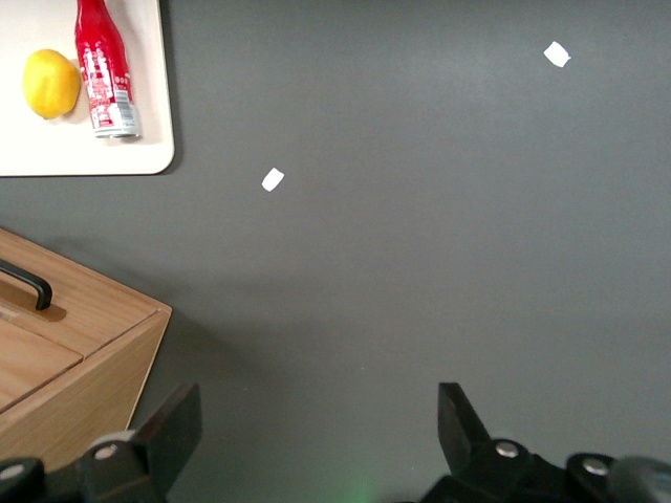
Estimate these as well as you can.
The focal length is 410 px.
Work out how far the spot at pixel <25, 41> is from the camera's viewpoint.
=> 51.4 cm.
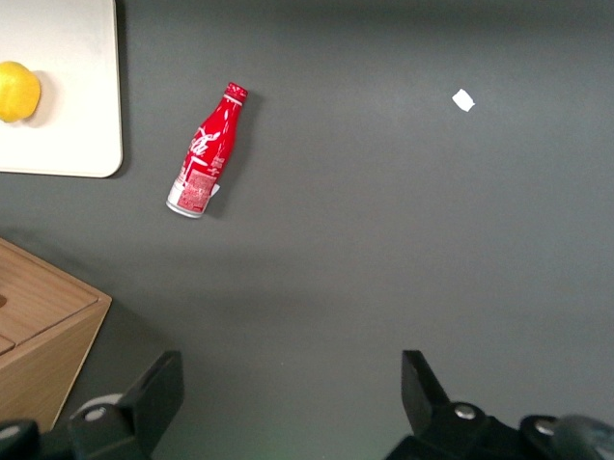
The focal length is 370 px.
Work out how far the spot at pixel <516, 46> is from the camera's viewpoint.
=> 48.3 cm.
